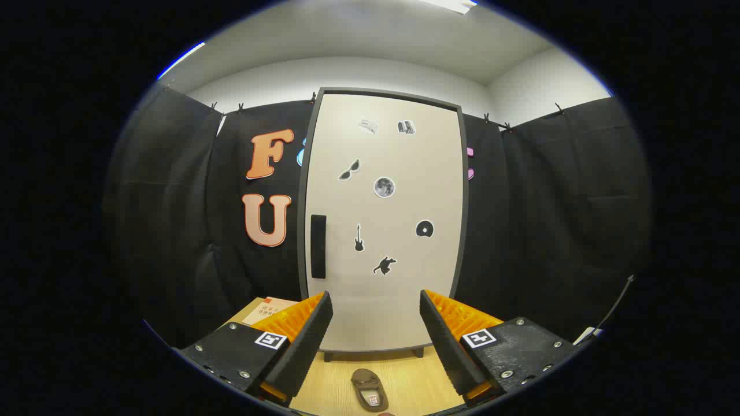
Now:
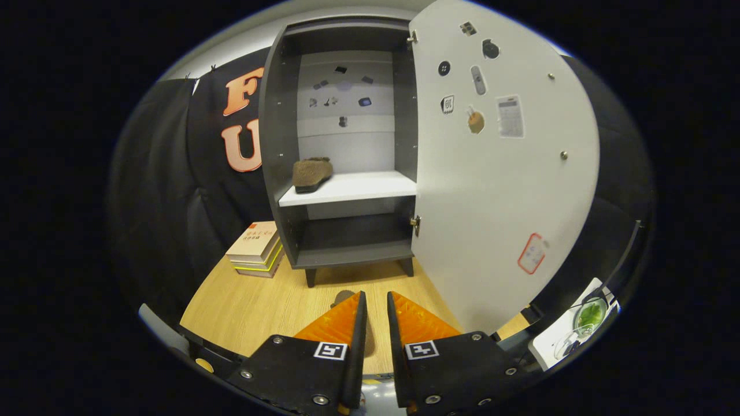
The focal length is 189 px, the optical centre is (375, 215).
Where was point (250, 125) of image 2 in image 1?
[272, 199]
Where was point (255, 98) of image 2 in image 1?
[279, 172]
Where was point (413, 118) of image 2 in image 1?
hidden
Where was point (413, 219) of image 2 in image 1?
hidden
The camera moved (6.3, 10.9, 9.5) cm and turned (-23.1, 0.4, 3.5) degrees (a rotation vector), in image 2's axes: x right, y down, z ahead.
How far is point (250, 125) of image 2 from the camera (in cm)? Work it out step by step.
In image 1: (272, 199)
Lens distortion: too large to triangulate
Depth by eye ≈ 66.3 cm
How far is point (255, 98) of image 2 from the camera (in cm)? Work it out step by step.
In image 1: (279, 172)
Lens distortion: too large to triangulate
Depth by eye ≈ 60.1 cm
